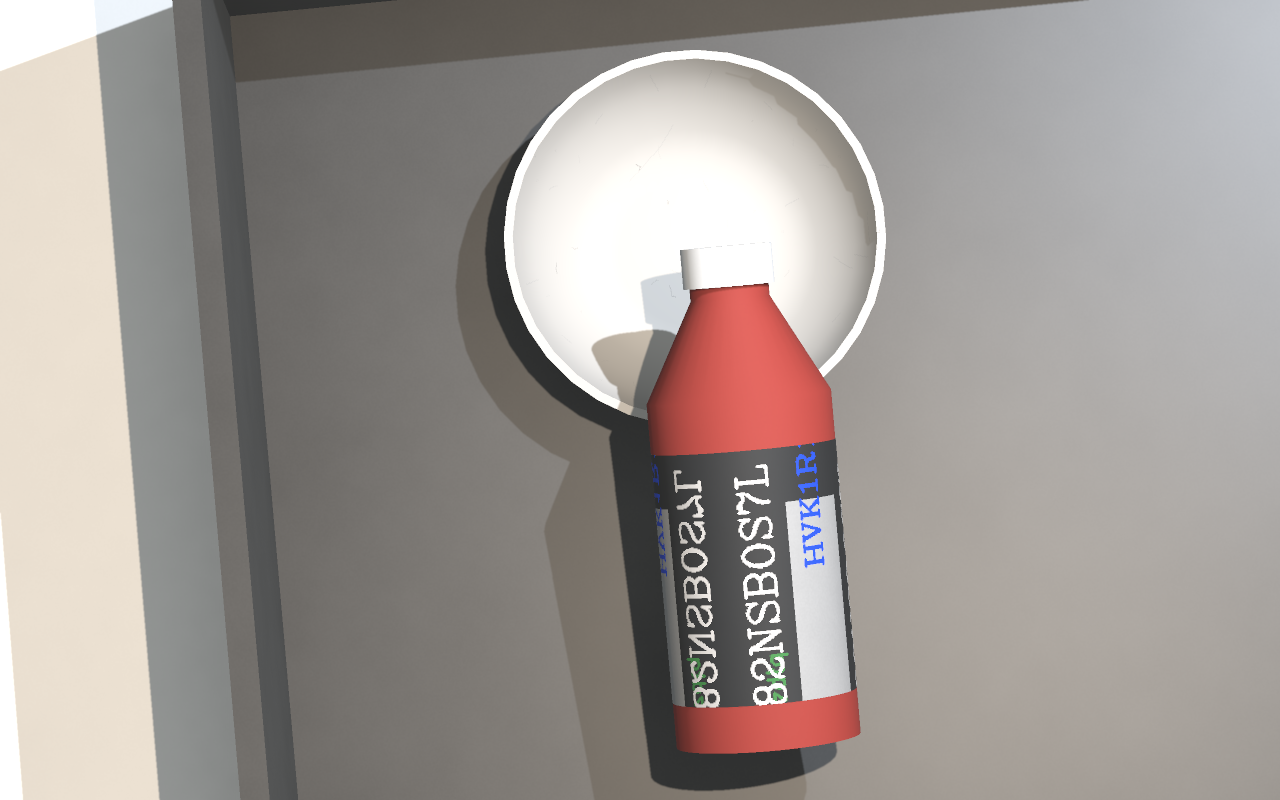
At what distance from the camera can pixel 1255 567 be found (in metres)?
1.463

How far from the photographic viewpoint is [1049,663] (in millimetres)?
1459

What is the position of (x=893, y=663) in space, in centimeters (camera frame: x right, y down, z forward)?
(8.6, 8.9, 145.9)

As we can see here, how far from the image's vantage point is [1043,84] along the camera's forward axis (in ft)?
4.876

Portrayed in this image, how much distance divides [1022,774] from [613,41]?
0.289 metres

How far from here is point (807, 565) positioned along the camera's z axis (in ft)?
4.534

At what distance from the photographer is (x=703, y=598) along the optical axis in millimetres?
1383

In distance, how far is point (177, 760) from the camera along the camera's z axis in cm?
145.7

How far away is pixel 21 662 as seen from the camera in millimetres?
1462

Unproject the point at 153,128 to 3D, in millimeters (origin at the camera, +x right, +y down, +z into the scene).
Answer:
(-169, -94, 1488)

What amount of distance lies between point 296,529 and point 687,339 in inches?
6.47

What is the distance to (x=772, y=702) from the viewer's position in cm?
137.9

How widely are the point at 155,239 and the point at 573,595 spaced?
190 mm

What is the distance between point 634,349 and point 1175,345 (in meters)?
0.186
